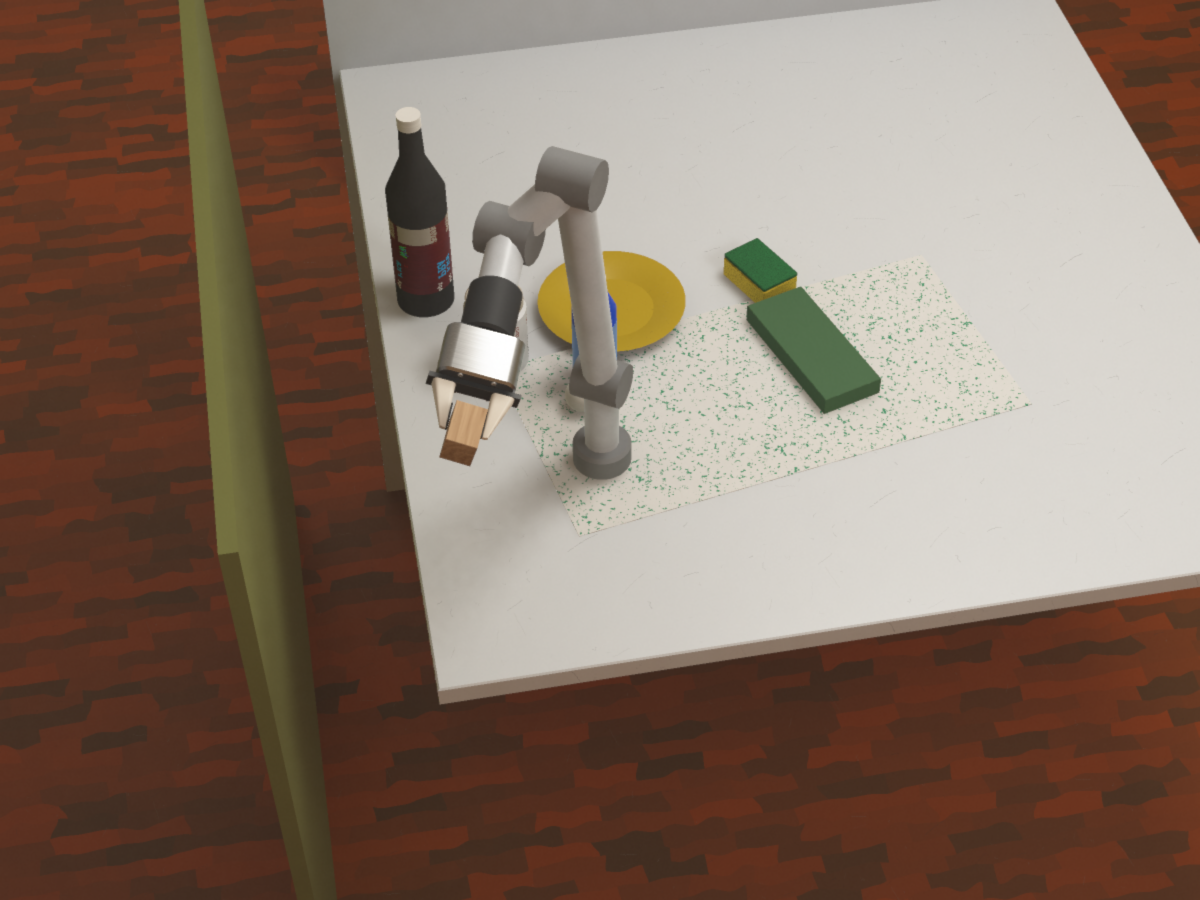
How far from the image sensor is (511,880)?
10.209ft

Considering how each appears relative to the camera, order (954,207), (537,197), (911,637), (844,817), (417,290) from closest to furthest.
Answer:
(537,197), (417,290), (954,207), (844,817), (911,637)

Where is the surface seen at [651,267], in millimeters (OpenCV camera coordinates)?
(68, -243, 2651)

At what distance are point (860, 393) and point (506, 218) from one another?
63.9 centimetres

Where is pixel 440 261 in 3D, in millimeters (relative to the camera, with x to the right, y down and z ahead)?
(-204, -242, 2555)

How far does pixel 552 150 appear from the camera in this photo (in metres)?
2.02

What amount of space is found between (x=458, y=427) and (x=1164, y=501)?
934 millimetres

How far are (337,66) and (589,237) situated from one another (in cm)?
103.3

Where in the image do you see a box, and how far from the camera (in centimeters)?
(813, 350), 252.4 centimeters

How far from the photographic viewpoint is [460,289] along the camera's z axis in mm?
2649

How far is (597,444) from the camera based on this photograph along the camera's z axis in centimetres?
238.4

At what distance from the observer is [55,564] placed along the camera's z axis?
355.8cm

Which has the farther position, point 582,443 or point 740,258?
point 740,258

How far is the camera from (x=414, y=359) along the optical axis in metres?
2.56

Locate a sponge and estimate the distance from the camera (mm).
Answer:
[758, 271], 2610 mm

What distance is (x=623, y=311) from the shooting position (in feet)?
8.56

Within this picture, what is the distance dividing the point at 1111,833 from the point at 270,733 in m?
1.55

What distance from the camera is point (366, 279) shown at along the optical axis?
10.794 ft

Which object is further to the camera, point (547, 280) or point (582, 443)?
point (547, 280)
